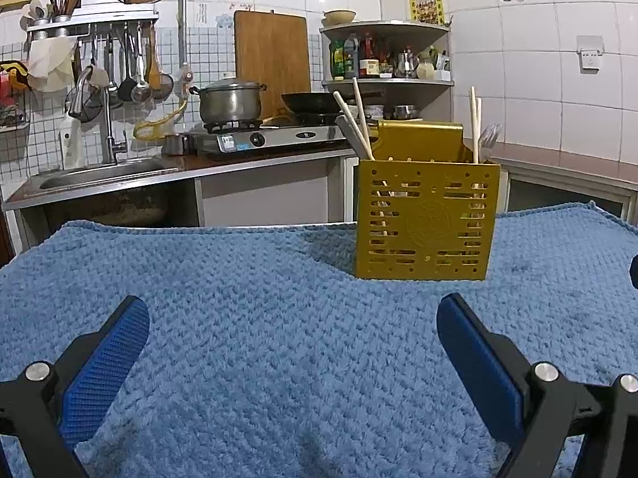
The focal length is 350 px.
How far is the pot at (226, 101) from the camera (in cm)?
131.9
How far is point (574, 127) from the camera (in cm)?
121.8
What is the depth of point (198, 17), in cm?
147.5
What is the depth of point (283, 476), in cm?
14.7
